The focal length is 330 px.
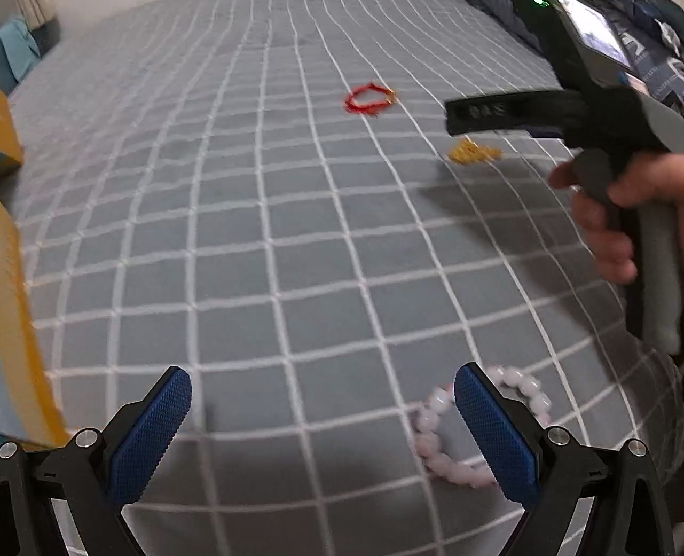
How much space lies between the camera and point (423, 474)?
13.1 centimetres

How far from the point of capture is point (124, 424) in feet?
0.223

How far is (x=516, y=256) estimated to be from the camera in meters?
0.206

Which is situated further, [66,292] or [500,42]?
[500,42]

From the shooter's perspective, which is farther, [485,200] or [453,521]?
[485,200]

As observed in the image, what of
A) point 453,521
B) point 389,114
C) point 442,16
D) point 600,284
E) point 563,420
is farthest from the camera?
point 442,16

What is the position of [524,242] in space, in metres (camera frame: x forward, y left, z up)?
(0.214, -0.134, 0.026)

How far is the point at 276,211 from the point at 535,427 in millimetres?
192

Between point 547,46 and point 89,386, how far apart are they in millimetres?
320

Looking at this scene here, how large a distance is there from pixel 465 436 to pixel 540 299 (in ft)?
0.342

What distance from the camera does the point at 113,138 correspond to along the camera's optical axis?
274 mm

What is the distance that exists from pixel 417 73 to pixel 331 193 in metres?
0.311

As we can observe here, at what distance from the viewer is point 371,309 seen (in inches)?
7.09

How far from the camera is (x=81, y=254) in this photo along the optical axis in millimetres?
182

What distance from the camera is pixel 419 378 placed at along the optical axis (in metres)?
0.160

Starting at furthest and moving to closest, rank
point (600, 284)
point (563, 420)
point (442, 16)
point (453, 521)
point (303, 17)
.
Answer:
1. point (442, 16)
2. point (303, 17)
3. point (600, 284)
4. point (563, 420)
5. point (453, 521)

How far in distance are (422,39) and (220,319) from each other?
0.675 m

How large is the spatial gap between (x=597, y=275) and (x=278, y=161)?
0.272 m

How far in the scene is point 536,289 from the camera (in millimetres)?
191

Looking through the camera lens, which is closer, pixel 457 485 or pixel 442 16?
pixel 457 485

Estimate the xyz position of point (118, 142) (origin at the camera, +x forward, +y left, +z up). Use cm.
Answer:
(26.6, 23.3, 14.4)

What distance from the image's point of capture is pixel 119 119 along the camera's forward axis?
302 millimetres

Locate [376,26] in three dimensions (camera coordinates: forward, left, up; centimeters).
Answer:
(56.4, -8.6, 55.1)
